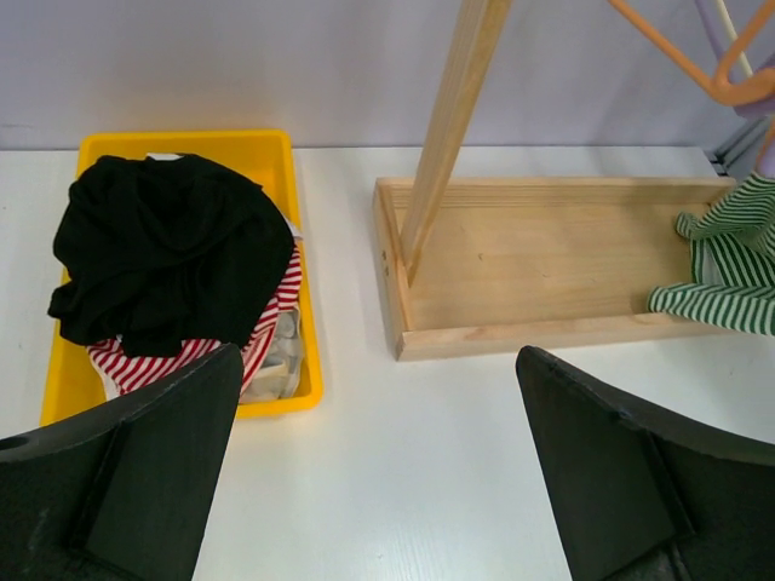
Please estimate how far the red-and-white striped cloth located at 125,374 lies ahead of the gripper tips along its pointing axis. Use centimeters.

13.1 cm.

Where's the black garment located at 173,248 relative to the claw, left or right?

Left.

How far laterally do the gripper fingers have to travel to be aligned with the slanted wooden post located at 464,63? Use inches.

Right 2.2 in.

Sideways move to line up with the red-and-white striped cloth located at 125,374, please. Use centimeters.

Left 23.2 cm.

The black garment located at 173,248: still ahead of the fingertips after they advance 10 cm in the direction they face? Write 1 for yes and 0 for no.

1

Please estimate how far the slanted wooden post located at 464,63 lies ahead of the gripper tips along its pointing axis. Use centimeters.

27.4 cm.

